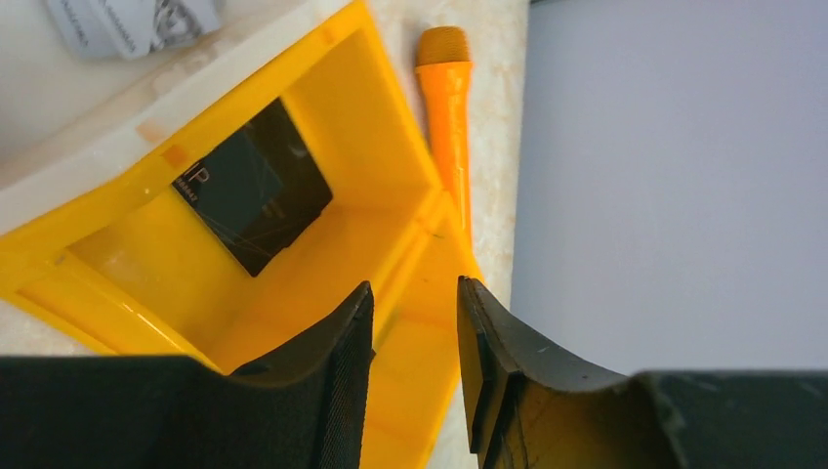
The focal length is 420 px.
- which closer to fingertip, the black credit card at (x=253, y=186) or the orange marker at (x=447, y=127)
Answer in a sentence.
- That would be the black credit card.
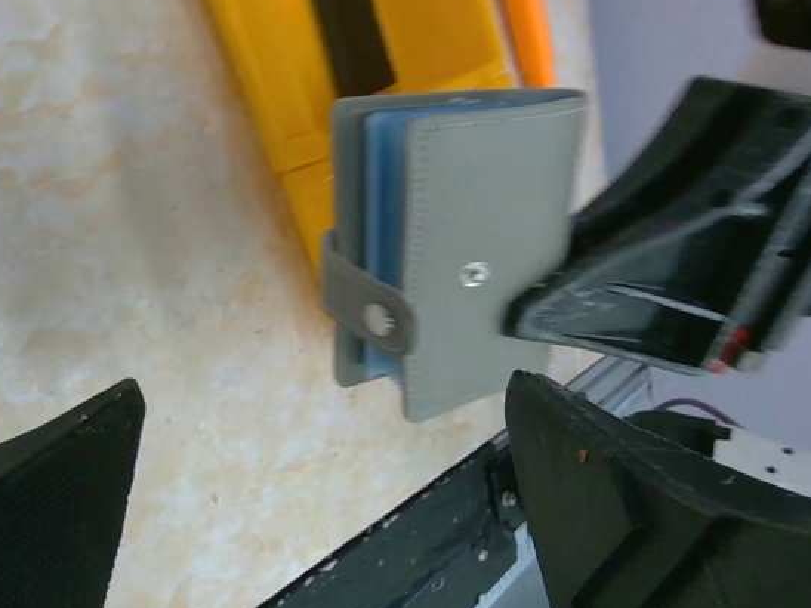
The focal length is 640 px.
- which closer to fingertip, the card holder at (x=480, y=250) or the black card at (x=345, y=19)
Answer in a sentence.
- That would be the card holder.
